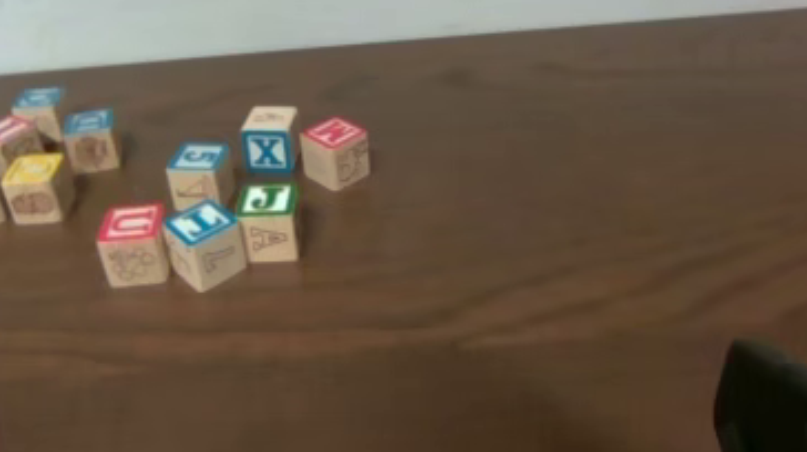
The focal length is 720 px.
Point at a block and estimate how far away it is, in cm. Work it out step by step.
Position in the image: (202, 229)
Edge pixels: (188, 211), (223, 280)
Size in pixels = √((223 - 188)² + (280 - 211)²) = 77 px
Actual size ≈ 3.9 cm
Depth = focal length × actual size / size in pixels = 720 × 3.9 / 77 = 36.5 cm
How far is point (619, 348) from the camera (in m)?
0.312
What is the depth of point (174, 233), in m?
0.358
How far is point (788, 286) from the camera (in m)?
0.335
